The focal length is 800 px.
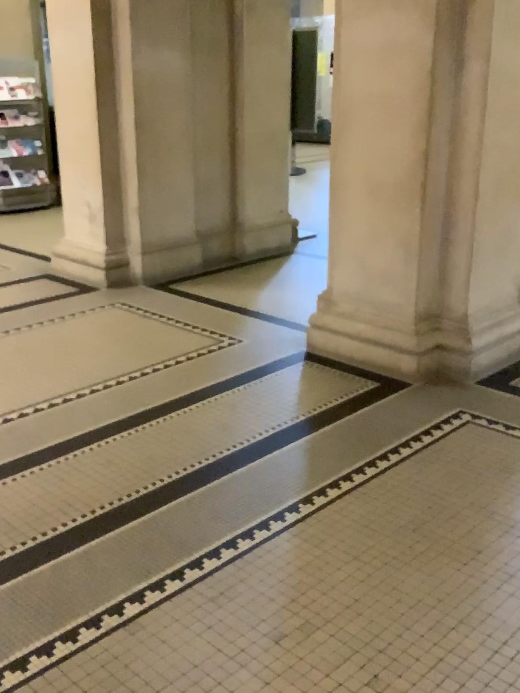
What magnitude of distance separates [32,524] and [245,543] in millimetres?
749

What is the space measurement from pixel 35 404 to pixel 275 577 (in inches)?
68.0

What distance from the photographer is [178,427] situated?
3.56 meters

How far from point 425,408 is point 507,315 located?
993 millimetres

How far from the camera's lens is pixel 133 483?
3.08 meters

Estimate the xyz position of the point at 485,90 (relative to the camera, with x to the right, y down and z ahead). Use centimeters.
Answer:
(105, -120, 379)

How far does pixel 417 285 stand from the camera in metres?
4.05

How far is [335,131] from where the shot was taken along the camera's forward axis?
164 inches

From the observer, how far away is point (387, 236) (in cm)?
410

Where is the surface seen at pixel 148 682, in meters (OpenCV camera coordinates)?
(-0.29, 0.86, 2.08)

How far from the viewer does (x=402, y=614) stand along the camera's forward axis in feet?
7.75

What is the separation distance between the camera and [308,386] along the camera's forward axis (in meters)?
4.02

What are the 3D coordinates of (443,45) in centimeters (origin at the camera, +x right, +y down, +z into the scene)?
(85, -139, 371)

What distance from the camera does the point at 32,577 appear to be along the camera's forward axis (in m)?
2.50

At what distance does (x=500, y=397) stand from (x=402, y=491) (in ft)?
3.57

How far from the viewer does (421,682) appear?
2109 mm

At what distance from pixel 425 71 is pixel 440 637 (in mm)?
2541

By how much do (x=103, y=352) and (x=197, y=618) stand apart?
234cm
